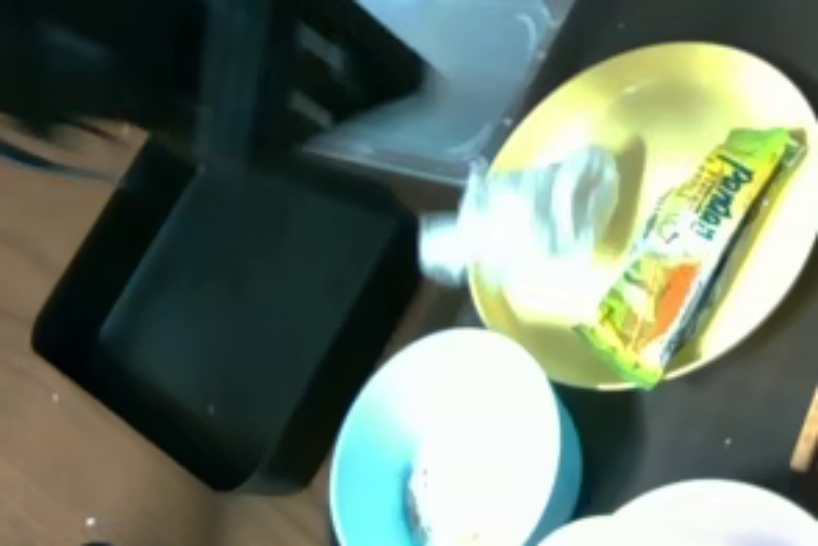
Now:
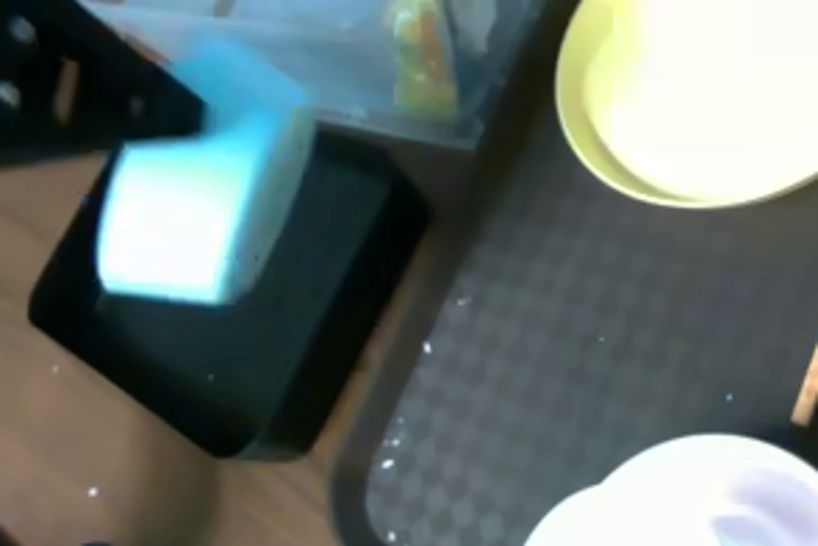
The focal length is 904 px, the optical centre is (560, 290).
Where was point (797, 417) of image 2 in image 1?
[796, 463]
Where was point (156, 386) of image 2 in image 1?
[157, 417]
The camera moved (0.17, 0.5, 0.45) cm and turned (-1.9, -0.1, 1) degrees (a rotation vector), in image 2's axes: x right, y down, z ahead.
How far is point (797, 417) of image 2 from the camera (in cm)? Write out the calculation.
Same point in image 1: (796, 463)
Lens distortion: small
With the camera's turn undone = (796, 463) rotated by (1.9, 0.1, -1) degrees = (799, 428)
Disparity in y = 428 − 417 = 11 px
Pixels from centre = 428 − 290 = 138 px
Depth = (focal length × move down − pixels from centre × move ahead) ÷ disparity = (904 × 0.5 − 138 × 0.45) ÷ 11 = (452 − 62.1) ÷ 11 = 389.9 ÷ 11 = 35.4 cm
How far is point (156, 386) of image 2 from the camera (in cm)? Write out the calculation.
Same point in image 1: (157, 417)
Lens distortion: small
With the camera's turn undone = (157, 417) rotated by (1.9, 0.1, -1) degrees = (163, 393)
Disparity in x = 163 − 156 = 7 px, too small to triangulate
Depth by eye ≈ 56.0 cm
